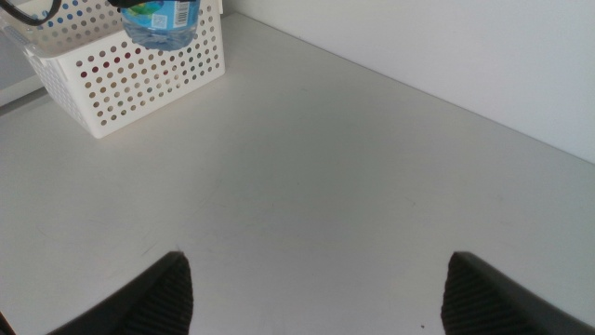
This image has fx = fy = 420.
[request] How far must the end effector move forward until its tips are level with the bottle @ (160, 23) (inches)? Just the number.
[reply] 9.9
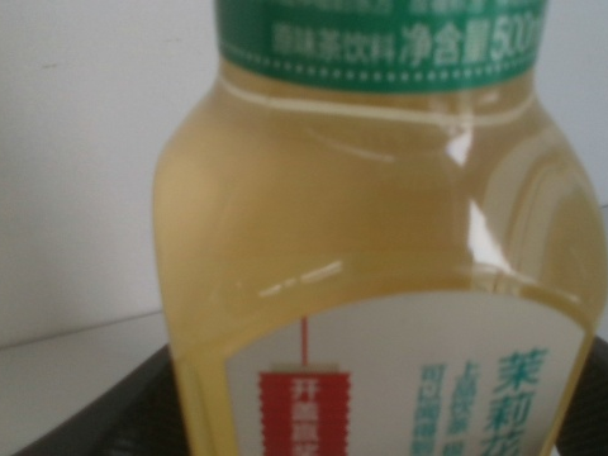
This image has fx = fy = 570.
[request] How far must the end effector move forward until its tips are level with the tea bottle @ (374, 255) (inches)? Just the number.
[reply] 6.3
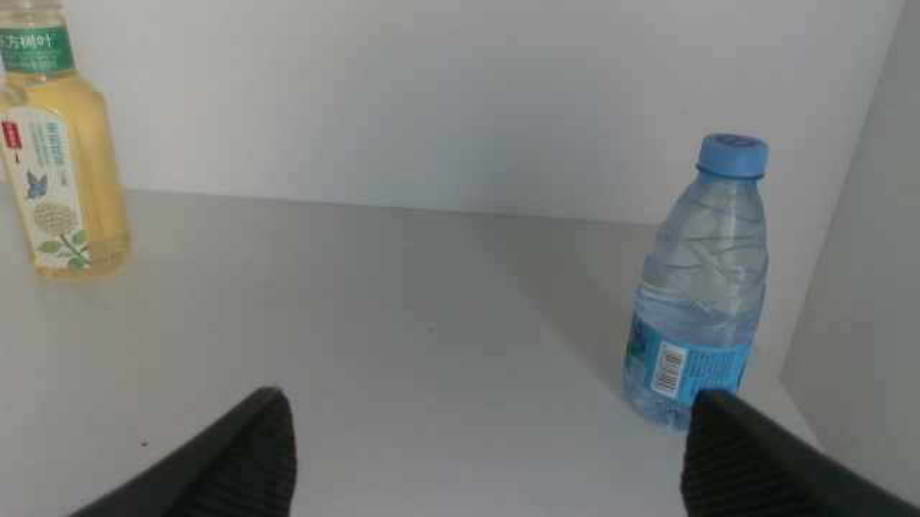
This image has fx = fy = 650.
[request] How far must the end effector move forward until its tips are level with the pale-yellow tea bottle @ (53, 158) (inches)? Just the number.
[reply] 13.1
